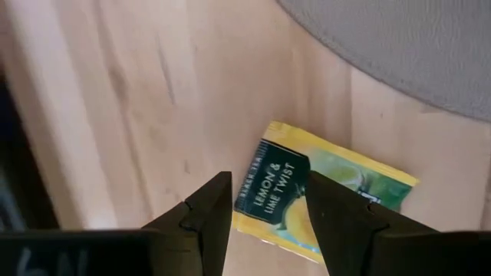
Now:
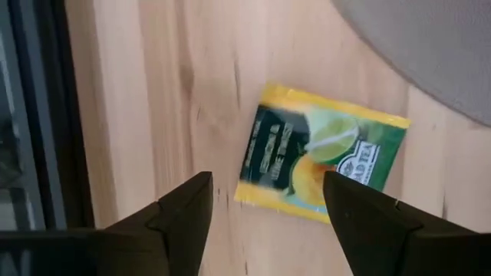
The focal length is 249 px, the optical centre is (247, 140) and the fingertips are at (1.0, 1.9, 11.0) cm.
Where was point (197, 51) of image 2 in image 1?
[123, 55]
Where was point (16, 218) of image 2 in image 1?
out of view
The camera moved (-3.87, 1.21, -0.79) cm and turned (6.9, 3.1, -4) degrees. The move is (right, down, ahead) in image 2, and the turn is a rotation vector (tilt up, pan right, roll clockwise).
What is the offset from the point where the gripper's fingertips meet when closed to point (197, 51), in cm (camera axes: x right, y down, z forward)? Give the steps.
In image 1: (123, 55)
Lens distortion: small
Without the rotation = (123, 55) rotated by (-6.9, -3.1, 4) degrees = (116, 77)
Parallax in x = 116 - 197 = -81 px
Pixels from centre = 116 - 247 = -131 px
Depth = (focal length * move right - pixels from centre * move ahead) / parallax = (249 * (-3.87) - (-131) * (-0.79)) / (-81) = (-963.63 - 103.49) / (-81) = -1067.12 / (-81) = 13.2 cm
Right of the camera = (x - centre x) * depth / focal length = (197 - 247) * 13.2 / 249 = -2.7 cm
Down from the camera = (y - centre y) * depth / focal length = (51 - 140) * 13.2 / 249 = -4.7 cm
From the fingertips = (right, down, depth) - fingertips = (-2.7, -4.7, 13.2) - (1.0, 1.9, 11.0) = (-3.7, -6.6, 2.2) cm
Between the fingers? no
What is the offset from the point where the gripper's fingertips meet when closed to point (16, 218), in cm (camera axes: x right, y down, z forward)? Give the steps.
In image 1: out of view, so can't triangulate
Depth by eye: about 13.9 cm
Right of the camera = (x - centre x) * depth / focal length = (16 - 247) * 13.9 / 249 = -12.9 cm
Down from the camera = (y - centre y) * depth / focal length = (218 - 140) * 13.9 / 249 = 4.4 cm
From the fingertips = (right, down, depth) - fingertips = (-12.9, 4.4, 13.9) - (1.0, 1.9, 11.0) = (-13.9, 2.5, 2.9) cm
Between the fingers? no
